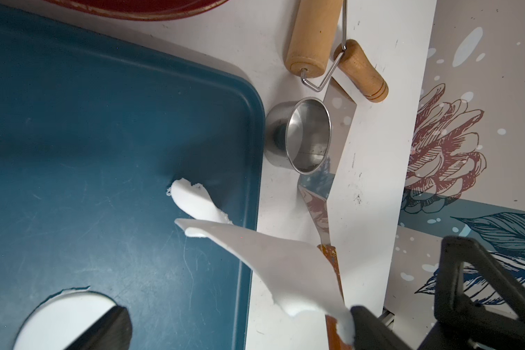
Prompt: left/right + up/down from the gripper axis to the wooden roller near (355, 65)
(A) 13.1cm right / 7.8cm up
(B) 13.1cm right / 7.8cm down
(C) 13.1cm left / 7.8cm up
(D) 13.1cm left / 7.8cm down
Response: (A) 13.1cm right / 7.8cm up

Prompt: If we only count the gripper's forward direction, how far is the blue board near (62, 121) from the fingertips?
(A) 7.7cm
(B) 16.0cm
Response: (A) 7.7cm

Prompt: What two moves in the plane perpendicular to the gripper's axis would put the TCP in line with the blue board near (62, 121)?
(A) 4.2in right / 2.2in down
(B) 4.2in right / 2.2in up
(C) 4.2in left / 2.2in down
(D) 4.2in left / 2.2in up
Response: (D) 4.2in left / 2.2in up

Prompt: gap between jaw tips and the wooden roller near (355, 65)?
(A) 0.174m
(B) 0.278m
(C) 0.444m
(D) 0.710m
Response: (B) 0.278m

